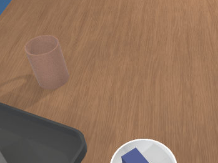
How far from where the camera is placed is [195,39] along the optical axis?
28.67 inches

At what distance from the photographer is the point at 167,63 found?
671mm

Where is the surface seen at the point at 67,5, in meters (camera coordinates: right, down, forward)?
(-0.130, -0.243, 0.934)

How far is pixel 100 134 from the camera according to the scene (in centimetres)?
54.3

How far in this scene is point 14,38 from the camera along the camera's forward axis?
2.702 feet

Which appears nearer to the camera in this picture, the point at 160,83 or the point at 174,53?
the point at 160,83

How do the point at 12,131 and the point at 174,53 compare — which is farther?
the point at 174,53

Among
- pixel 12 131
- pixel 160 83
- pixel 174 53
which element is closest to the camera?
pixel 12 131

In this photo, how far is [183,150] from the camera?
19.45 inches

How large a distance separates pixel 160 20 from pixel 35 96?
41.0 centimetres

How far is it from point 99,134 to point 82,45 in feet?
0.993

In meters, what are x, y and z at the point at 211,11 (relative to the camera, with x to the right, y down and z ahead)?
(0.296, -0.203, 0.816)

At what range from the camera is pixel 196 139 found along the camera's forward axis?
0.507 meters

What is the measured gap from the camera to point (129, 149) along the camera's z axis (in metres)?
0.495

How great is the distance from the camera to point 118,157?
48.3cm

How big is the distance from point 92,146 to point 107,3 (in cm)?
53.3

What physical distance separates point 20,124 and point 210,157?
0.374 meters
